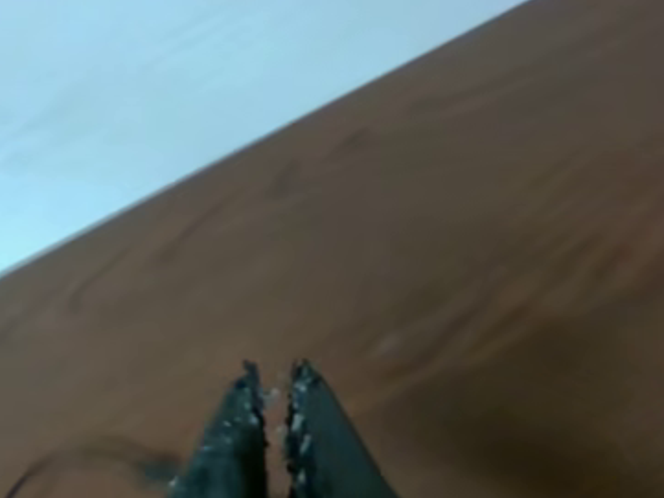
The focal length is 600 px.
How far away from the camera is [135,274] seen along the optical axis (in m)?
0.585

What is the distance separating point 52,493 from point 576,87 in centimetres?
56.7

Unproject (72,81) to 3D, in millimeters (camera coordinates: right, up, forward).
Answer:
(-249, 160, 539)

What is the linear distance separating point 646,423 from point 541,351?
70 millimetres

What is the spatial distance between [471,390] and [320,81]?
1.196 ft

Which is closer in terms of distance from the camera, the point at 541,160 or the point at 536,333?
the point at 536,333

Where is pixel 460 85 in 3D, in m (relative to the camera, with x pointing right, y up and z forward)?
(0.128, 0.167, 0.617)

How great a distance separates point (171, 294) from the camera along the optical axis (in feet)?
1.814

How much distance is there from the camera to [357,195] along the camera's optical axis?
1.844 feet

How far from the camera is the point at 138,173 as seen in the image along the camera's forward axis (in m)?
0.627

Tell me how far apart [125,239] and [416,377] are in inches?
13.90

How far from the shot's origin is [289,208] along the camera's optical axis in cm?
57.9

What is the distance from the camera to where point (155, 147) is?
615 mm

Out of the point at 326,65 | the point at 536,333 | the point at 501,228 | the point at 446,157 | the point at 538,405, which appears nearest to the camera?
the point at 538,405

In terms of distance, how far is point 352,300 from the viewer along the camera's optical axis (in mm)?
488

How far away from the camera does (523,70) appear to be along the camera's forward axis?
603 mm

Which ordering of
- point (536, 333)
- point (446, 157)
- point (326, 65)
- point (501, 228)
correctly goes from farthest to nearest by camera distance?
1. point (326, 65)
2. point (446, 157)
3. point (501, 228)
4. point (536, 333)

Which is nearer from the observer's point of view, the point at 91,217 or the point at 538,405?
the point at 538,405

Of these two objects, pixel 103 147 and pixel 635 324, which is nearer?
pixel 635 324

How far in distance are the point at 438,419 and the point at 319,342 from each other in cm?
10.9

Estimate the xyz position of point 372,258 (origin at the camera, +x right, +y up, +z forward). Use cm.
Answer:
(3.2, -0.7, 51.0)

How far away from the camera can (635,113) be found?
525mm

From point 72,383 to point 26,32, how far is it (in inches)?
12.59
